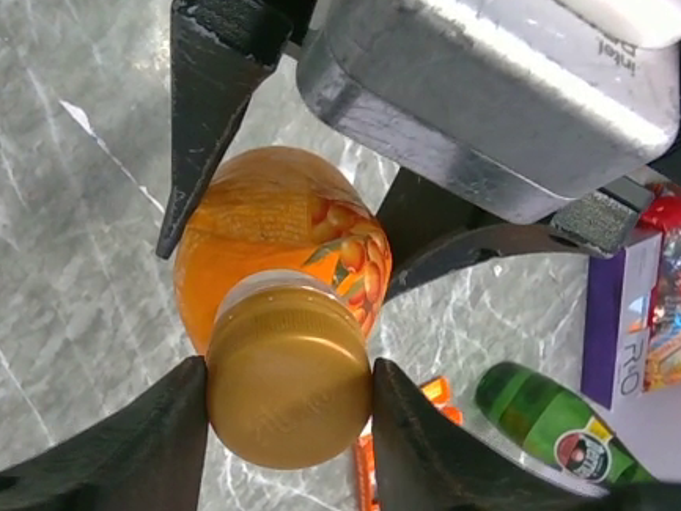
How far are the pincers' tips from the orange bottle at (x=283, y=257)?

About 31 millimeters.

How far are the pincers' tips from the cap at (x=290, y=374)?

About 12 millimeters.

